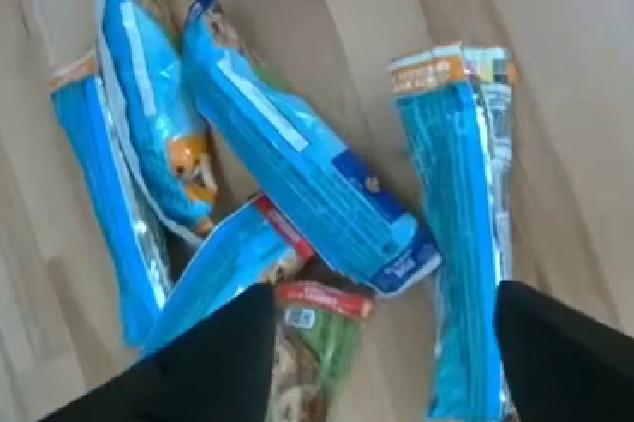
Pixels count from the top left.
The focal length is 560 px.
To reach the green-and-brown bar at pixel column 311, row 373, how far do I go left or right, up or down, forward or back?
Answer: left by 0.9 inches, down by 2.9 inches and forward by 3.1 inches
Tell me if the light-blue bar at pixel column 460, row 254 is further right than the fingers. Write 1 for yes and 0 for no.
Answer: 1
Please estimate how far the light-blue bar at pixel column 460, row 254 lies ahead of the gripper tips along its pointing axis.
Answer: ~2.6 inches
